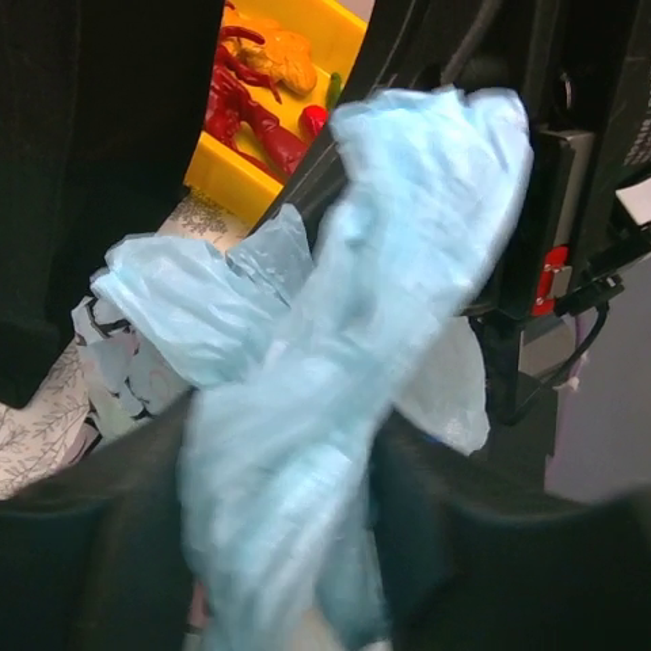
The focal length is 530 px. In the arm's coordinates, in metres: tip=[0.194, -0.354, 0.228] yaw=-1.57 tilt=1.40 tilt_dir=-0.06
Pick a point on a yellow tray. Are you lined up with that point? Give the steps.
Yellow tray: pixel (221, 175)
Spot straight below the gripper: (285, 394)
Gap right in the picture ≈ 0.001 m
Gap up in the picture ≈ 0.230 m
Picture right, in the arm's axes = (cos(yaw), sin(yaw)) = (cos(-1.57), sin(-1.57)) = (0.001, -1.000)
Picture up, in the arm's axes = (-sin(yaw), cos(yaw)) = (1.000, 0.001)
Move = gap right × picture right + gap up × picture up = 0.001 × (0.001, -1.000) + 0.230 × (1.000, 0.001) = (0.230, -0.001) m
Goal = tip + move = (0.194, -0.354) + (0.230, -0.001) = (0.424, -0.355) m
Distance to move = √(0.230² + (-0.001)²) = 0.230 m
Lined up (within 0.02 m)? 0.230 ≥ 0.02, so no
